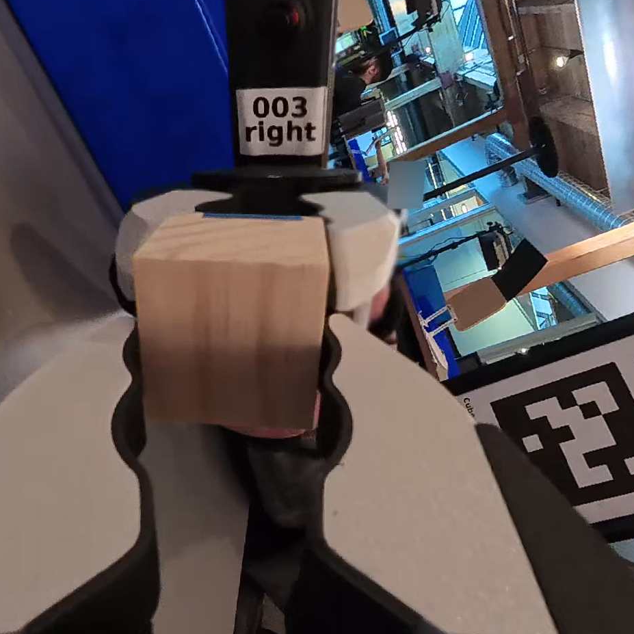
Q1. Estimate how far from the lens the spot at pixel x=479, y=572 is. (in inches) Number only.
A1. 2.7

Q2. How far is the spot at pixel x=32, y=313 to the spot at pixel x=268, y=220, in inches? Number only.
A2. 6.2

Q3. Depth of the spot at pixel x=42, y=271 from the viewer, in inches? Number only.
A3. 9.9

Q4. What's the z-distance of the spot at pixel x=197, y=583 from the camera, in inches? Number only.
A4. 11.0

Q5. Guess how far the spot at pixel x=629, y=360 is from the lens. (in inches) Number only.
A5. 28.9

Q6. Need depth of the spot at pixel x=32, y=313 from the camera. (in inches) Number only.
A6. 9.2

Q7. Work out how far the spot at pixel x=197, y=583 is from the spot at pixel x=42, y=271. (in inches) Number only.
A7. 7.2

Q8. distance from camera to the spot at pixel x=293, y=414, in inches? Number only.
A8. 4.8

